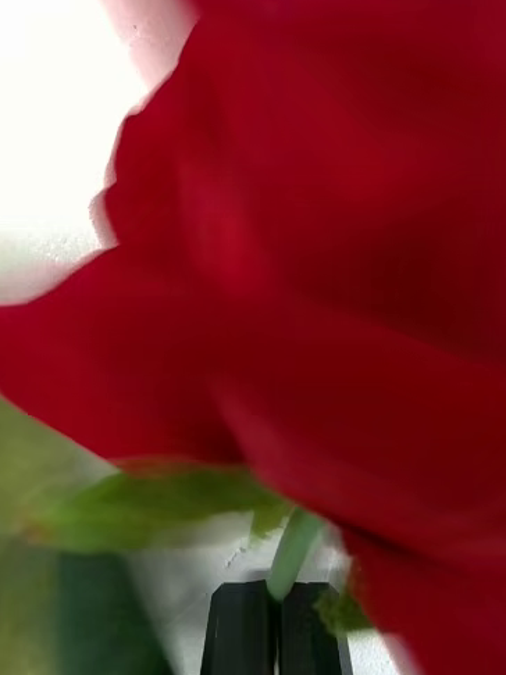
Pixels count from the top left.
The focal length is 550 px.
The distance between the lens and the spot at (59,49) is 9.0 cm.
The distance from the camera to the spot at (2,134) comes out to 9.3 cm.
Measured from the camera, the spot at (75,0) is 8.8 cm away.
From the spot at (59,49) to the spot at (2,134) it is 1.7 cm.
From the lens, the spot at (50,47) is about 9.0 cm away.
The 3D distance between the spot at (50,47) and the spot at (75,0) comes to 0.9 cm.
